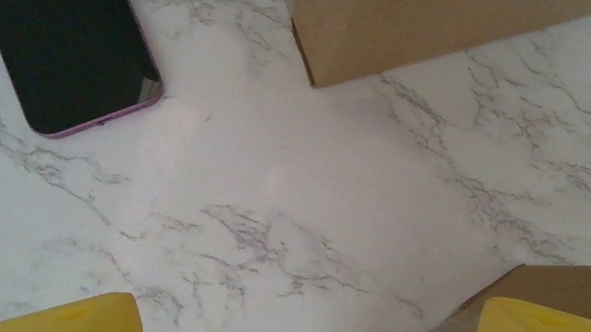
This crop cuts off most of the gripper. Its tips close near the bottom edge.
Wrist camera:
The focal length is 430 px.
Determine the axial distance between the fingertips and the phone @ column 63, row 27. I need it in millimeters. 167 millimeters
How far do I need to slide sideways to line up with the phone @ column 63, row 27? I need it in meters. left by 0.134 meters
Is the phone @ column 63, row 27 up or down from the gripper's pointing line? up
